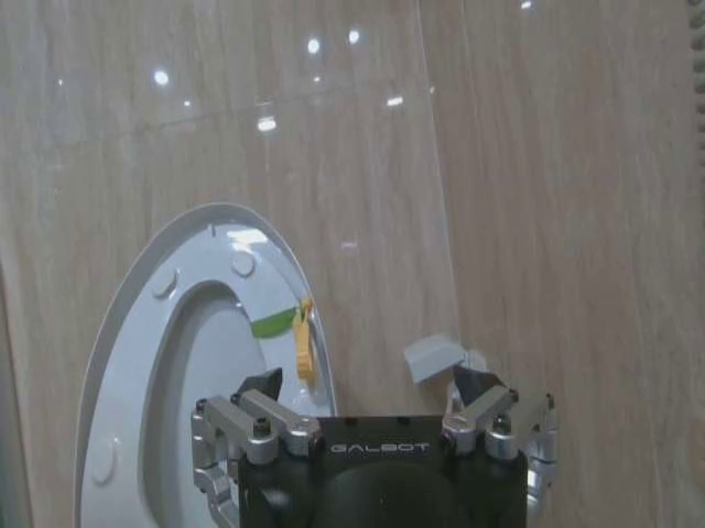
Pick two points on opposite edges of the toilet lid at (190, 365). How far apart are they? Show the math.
True span ~ 36.6 cm
Opposite edges: (88, 365), (327, 365)
Span in pixels = 327 - 88 = 239 px
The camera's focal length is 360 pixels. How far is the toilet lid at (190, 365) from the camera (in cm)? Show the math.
Depth = focal length * true span / span in pixels = 360 * 36.6 / 239 = 55.1 cm
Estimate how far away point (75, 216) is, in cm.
85.4
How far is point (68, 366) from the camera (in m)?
0.839
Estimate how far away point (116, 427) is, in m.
0.515
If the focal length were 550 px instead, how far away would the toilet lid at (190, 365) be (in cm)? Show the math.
Depth = focal length * true span / span in pixels = 550 * 36.6 / 239 = 84.2 cm
